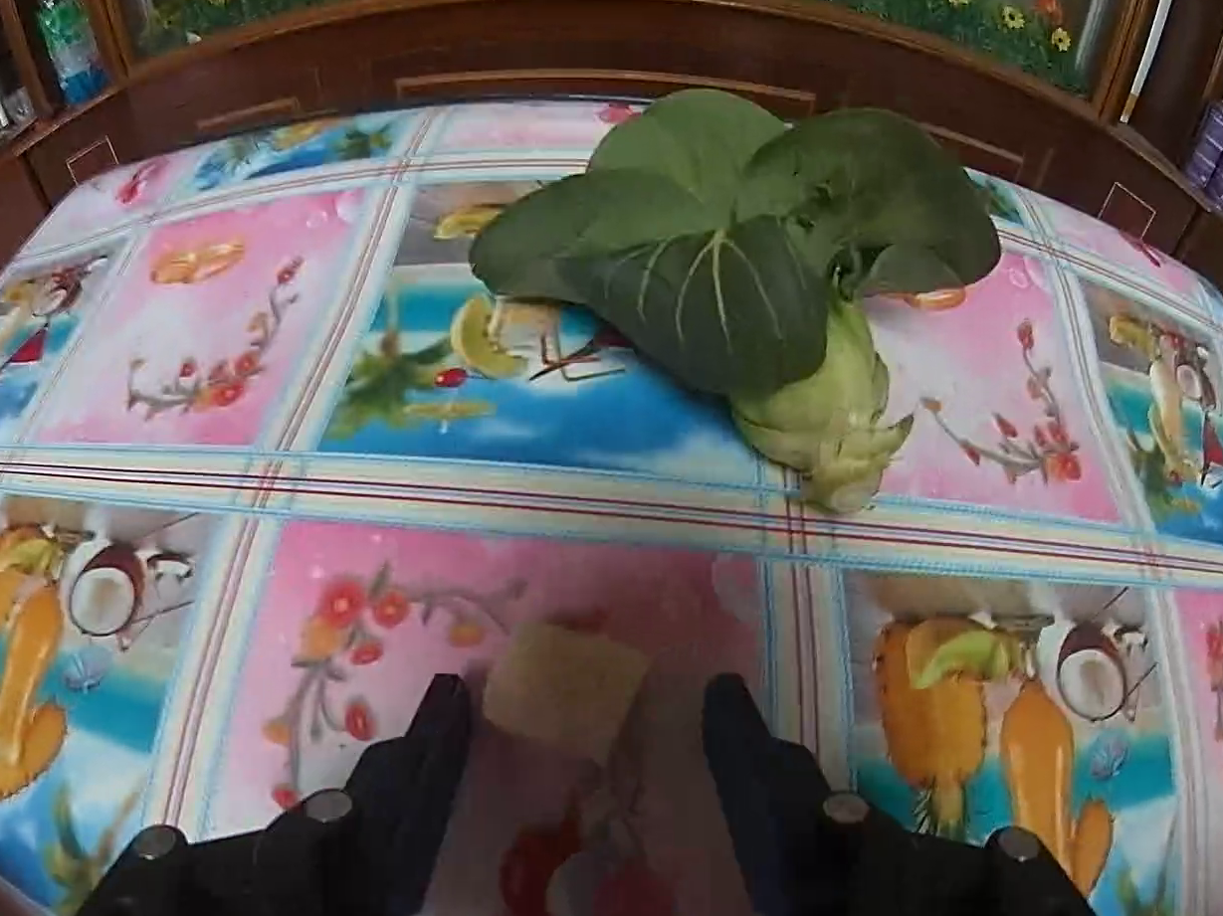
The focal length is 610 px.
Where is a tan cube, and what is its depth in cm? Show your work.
Location: (562, 687)
Endpoints: (495, 663), (629, 709)
Size in pixels = √((629 - 495)² + (709 - 663)²) = 142 px
Real size ≈ 3.0 cm
Distance = focal length × real size / size in pixels = 610 × 3.0 / 142 = 12.9 cm
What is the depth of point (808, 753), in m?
0.09
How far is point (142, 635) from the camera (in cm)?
13.0
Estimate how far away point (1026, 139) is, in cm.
65.9
